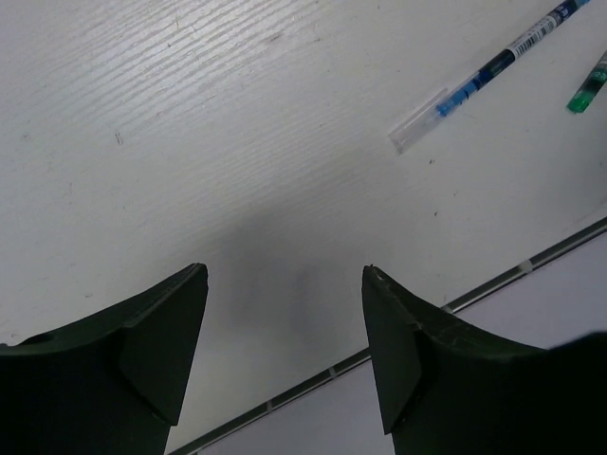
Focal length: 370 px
> From the camera, how far is the green pen near (588, 87)?
Options: 12.5 centimeters | 23.0 centimeters | 42.3 centimeters | 77.8 centimeters
23.0 centimeters
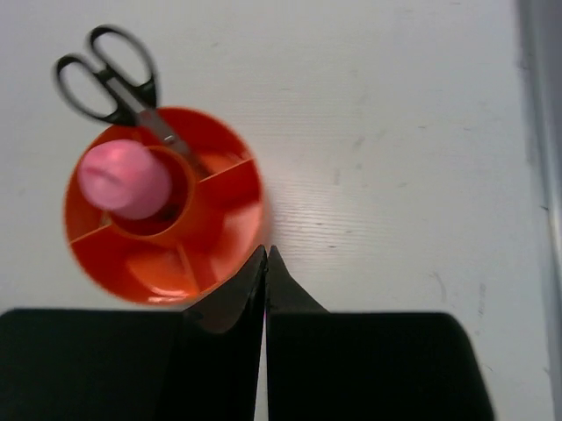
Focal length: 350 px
> From the camera, how far is the scissors near (111, 70)?
Options: 23.8 centimeters | 16.1 centimeters
23.8 centimeters
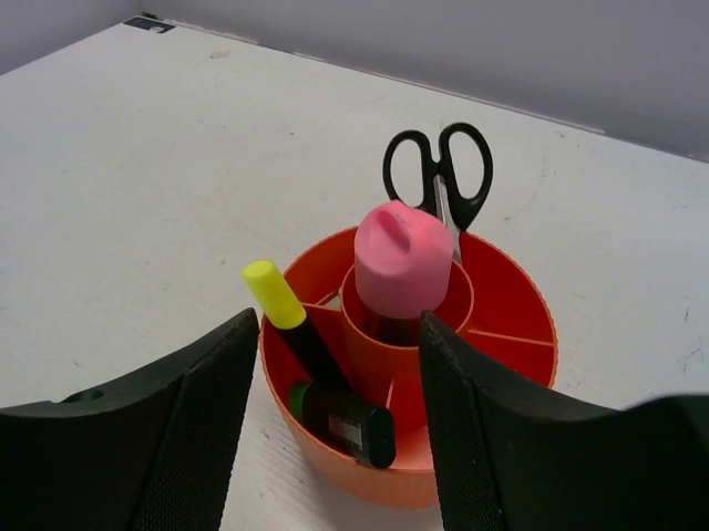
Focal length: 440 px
> From the camera, how far is the cup near (412, 486)?
Options: 12.7 centimeters | 18.6 centimeters
18.6 centimeters
